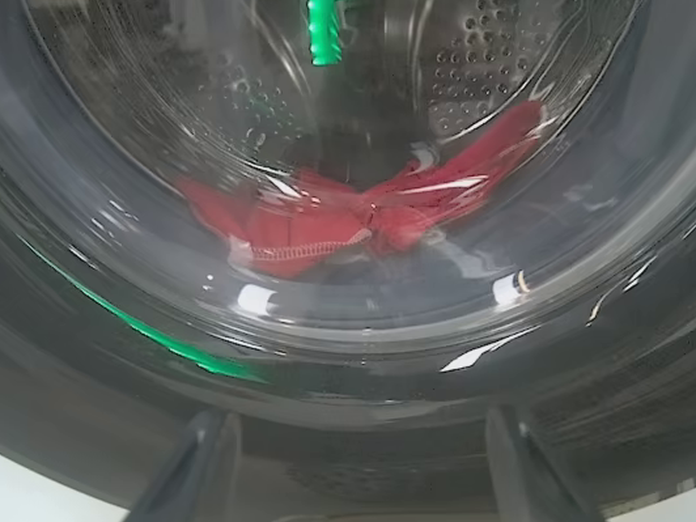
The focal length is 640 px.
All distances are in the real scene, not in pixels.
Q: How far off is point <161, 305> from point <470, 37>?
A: 0.191 metres
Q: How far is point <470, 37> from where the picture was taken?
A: Its depth is about 0.312 metres.
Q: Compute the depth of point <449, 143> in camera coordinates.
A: 0.334 metres, roughly.
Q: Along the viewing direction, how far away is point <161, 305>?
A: Maybe 0.303 metres.
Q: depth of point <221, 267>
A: 0.321 metres from the camera.
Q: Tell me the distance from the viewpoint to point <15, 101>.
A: 0.279 metres, roughly.
